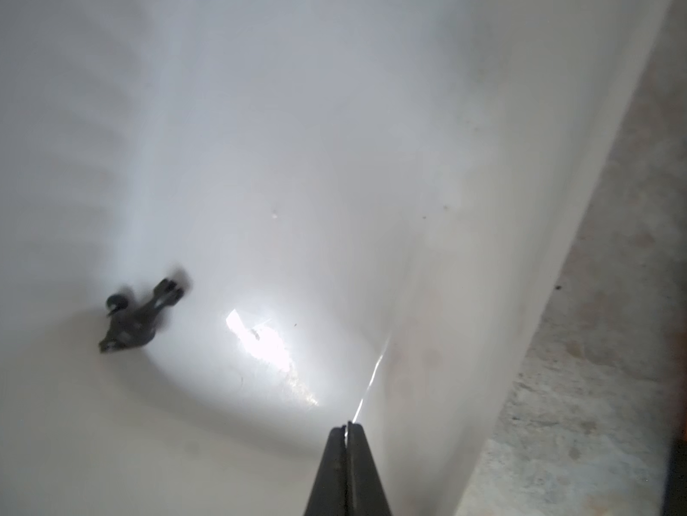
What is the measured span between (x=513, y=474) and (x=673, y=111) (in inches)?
6.09

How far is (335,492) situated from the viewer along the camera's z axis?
2.41 inches

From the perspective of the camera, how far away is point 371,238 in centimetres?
12.3

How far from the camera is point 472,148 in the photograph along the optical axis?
120mm

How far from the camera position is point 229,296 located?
0.127 m

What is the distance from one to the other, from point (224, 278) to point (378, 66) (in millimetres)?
102

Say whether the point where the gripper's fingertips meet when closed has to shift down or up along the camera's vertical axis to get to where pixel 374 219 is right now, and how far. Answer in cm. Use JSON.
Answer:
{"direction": "up", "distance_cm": 7.1}

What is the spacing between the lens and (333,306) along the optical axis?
0.127m

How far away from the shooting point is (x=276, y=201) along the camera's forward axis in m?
0.123

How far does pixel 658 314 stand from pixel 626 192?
50 millimetres

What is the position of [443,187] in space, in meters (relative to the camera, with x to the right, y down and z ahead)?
(0.041, -0.027, 0.121)

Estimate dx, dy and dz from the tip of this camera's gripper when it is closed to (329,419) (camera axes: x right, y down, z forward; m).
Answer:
(-0.006, 0.015, 0.042)

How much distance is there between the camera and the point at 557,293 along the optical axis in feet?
0.401

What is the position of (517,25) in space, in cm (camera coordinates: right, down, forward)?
(6.7, -8.3, 11.6)

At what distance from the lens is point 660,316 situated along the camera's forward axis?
4.68 inches

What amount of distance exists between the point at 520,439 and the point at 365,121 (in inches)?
5.82

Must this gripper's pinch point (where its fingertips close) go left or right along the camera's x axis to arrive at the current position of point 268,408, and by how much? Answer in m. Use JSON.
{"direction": "left", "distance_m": 0.035}

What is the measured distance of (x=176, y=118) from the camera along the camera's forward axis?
4.82 inches

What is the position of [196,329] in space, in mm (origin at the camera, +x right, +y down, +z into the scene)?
(-66, 30, 129)

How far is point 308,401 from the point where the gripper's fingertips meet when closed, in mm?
44

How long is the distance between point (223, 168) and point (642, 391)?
20.0cm

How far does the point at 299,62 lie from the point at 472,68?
0.221ft
